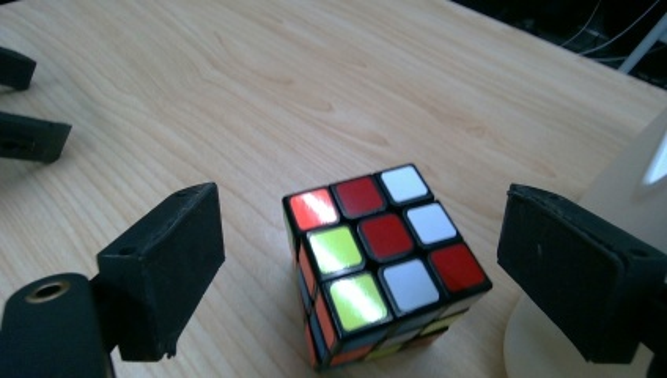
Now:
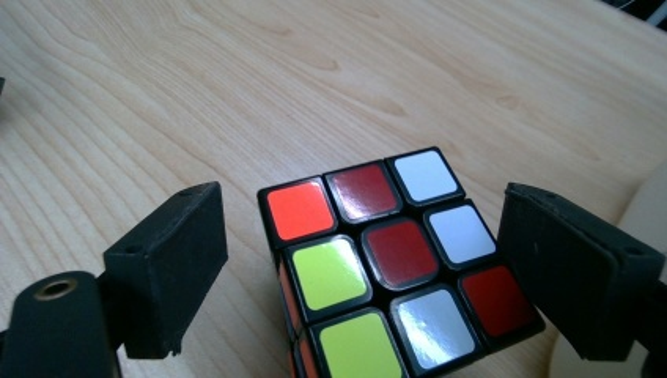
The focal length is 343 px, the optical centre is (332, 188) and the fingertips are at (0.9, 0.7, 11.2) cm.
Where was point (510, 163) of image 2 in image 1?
[478, 181]
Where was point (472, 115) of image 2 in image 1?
[446, 143]
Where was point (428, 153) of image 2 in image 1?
[406, 169]
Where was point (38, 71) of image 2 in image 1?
[92, 120]
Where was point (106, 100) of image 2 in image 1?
[145, 140]
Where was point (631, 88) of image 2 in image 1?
[584, 117]
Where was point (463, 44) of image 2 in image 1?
[438, 86]
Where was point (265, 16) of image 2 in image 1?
[271, 70]
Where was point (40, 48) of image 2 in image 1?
[93, 102]
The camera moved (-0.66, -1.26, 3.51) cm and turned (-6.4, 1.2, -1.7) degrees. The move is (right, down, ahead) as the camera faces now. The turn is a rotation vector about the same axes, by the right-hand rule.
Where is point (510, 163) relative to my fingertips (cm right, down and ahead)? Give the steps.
Match in image 1: (478, 181)
Lens distortion: small
With the camera's turn undone = (478, 181) rotated by (6.4, -1.2, 1.7) degrees = (471, 147)
Disparity in x = 471 − 510 = -39 px
Pixels from centre = 471 − 332 = 139 px
Depth = (focal length × move right − pixels from centre × move ahead) ÷ disparity = (343 × (-0.66) − 139 × 3.51) ÷ (-39) = (-226.38 − 487.89) ÷ (-39) = -714.27 ÷ (-39) = 18.3 cm
Right of the camera = (x − centre x) × depth ÷ focal length = (510 − 332) × 18.3 ÷ 343 = 9.5 cm
Down from the camera = (y − centre y) × depth ÷ focal length = (163 − 188) × 18.3 ÷ 343 = -1.3 cm
From the fingertips = (right, down, depth) − fingertips = (9.5, -1.3, 18.3) − (0.9, 0.7, 11.2) = (8.6, -2.0, 7.1) cm
Between the fingers? no
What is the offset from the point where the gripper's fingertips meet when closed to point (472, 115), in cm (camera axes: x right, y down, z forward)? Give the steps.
Match in image 1: (446, 143)
Lens distortion: small
With the camera's turn undone = (446, 143) rotated by (6.4, -1.2, 1.7) degrees = (442, 107)
Disparity in x = 442 − 472 = -30 px
Pixels from centre = 442 − 332 = 110 px
Depth = (focal length × move right − pixels from centre × move ahead) ÷ disparity = (343 × (-0.66) − 110 × 3.51) ÷ (-30) = (-226.38 − 386.1) ÷ (-30) = -612.48 ÷ (-30) = 20.4 cm
Right of the camera = (x − centre x) × depth ÷ focal length = (472 − 332) × 20.4 ÷ 343 = 8.3 cm
Down from the camera = (y − centre y) × depth ÷ focal length = (115 − 188) × 20.4 ÷ 343 = -4.3 cm
From the fingertips = (right, down, depth) − fingertips = (8.3, -4.3, 20.4) − (0.9, 0.7, 11.2) = (7.4, -5.0, 9.2) cm
Between the fingers? no
